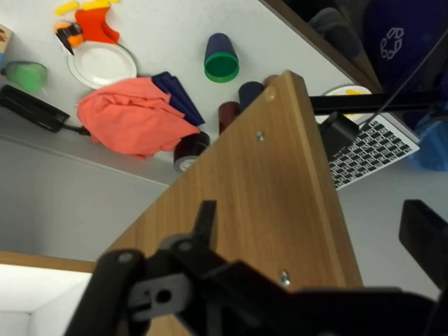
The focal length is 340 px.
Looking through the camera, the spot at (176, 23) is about 29.5 inches away.
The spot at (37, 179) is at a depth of 34.4 inches.
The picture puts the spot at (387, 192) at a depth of 51.2 inches.
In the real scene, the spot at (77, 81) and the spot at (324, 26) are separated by 41.0 inches, point to point.
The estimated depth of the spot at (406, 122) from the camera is 45.9 inches.
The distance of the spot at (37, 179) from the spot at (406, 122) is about 45.4 inches.
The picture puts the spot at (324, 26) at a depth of 56.3 inches.
